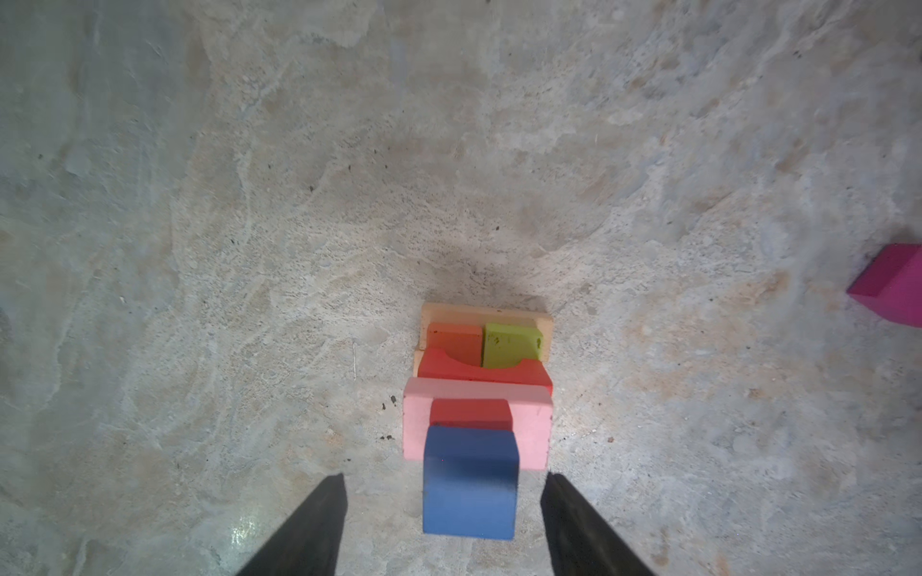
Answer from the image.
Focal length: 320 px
Prompt: Is the blue cube @ 468,459 less than 6.1 centimeters wide? Format: JSON
Response: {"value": true}

Prompt: To move the pink block @ 529,399 onto the spot where the blue cube @ 468,459 is, which way and how far in camera left/right, up/down and forward/back? In cm, please. Round it. Positive means left and down and forward. Format: JSON
Response: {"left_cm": 3, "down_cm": 1, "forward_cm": -3}

